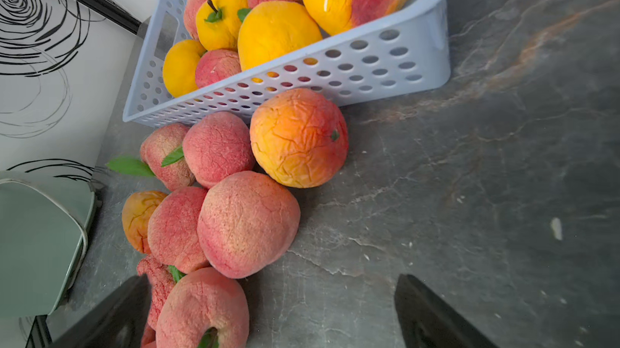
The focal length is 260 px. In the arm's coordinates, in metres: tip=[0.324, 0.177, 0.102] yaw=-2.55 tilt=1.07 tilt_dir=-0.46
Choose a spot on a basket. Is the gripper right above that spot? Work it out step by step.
Basket: pixel (386, 59)
Going straight down, the gripper lands at: (376, 276)
Error right in the picture ≈ 0.041 m
Error up in the picture ≈ 0.102 m
Picture right, in the arm's axes = (cos(yaw), sin(yaw)) = (cos(-2.55), sin(-2.55)) = (-0.830, -0.558)
Picture up, in the arm's axes = (-sin(yaw), cos(yaw)) = (0.558, -0.830)
Move = error right * picture right + error up * picture up = 0.041 * (-0.830, -0.558) + 0.102 * (0.558, -0.830) = (0.023, -0.108) m
Goal = tip + move = (0.324, 0.177) + (0.023, -0.108) = (0.347, 0.069) m
Distance to move = sqrt(0.023^2 + (-0.108)^2) = 0.110 m
Lined up (within 0.02 m)? 0.110 >= 0.02, so no
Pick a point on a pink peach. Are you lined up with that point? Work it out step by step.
Pink peach: pixel (218, 153)
Going straight down, the gripper lands at: (376, 276)
Error right in the picture ≈ -0.095 m
Error up in the picture ≈ 0.083 m
Picture right, in the arm's axes = (cos(yaw), sin(yaw)) = (cos(-2.55), sin(-2.55)) = (-0.830, -0.558)
Picture up, in the arm's axes = (-sin(yaw), cos(yaw)) = (0.558, -0.830)
Move = error right * picture right + error up * picture up = -0.095 * (-0.830, -0.558) + 0.083 * (0.558, -0.830) = (0.125, -0.016) m
Goal = tip + move = (0.324, 0.177) + (0.125, -0.016) = (0.449, 0.161) m
Distance to move = sqrt(0.125^2 + (-0.016)^2) = 0.126 m
Lined up (within 0.02 m)? 0.126 >= 0.02, so no
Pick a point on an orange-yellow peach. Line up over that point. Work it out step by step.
Orange-yellow peach: pixel (299, 143)
Going straight down, the gripper lands at: (376, 276)
Error right in the picture ≈ -0.012 m
Error up in the picture ≈ 0.068 m
Picture right, in the arm's axes = (cos(yaw), sin(yaw)) = (cos(-2.55), sin(-2.55)) = (-0.830, -0.558)
Picture up, in the arm's axes = (-sin(yaw), cos(yaw)) = (0.558, -0.830)
Move = error right * picture right + error up * picture up = -0.012 * (-0.830, -0.558) + 0.068 * (0.558, -0.830) = (0.048, -0.050) m
Goal = tip + move = (0.324, 0.177) + (0.048, -0.050) = (0.372, 0.127) m
Distance to move = sqrt(0.048^2 + (-0.050)^2) = 0.069 m
Lined up before moving (within 0.02 m)? 0.069 >= 0.02, so no
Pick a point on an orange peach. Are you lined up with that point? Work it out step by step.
Orange peach: pixel (208, 302)
Going straight down, the gripper lands at: (376, 276)
Error right in the picture ≈ -0.100 m
Error up in the picture ≈ -0.018 m
Picture right, in the arm's axes = (cos(yaw), sin(yaw)) = (cos(-2.55), sin(-2.55)) = (-0.830, -0.558)
Picture up, in the arm's axes = (-sin(yaw), cos(yaw)) = (0.558, -0.830)
Move = error right * picture right + error up * picture up = -0.100 * (-0.830, -0.558) + (-0.018) * (0.558, -0.830) = (0.073, 0.071) m
Goal = tip + move = (0.324, 0.177) + (0.073, 0.071) = (0.397, 0.248) m
Distance to move = sqrt(0.073^2 + 0.071^2) = 0.102 m
Lined up (within 0.02 m)? 0.102 >= 0.02, so no
